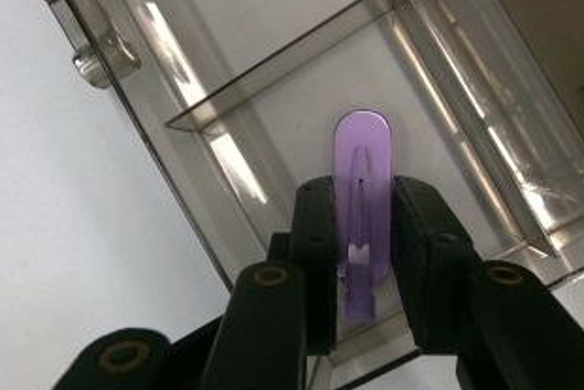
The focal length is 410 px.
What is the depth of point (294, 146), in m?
0.113
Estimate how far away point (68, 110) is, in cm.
12.0
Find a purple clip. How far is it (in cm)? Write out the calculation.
Position in the image: (362, 176)
Edges: (362, 112), (362, 321)
Span in pixels = 321 - 112 = 209 px
Physical span ~ 4.5 cm
Distance = focal length * physical span / span in pixels = 410 * 4.5 / 209 = 8.8 cm
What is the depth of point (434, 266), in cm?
7.1
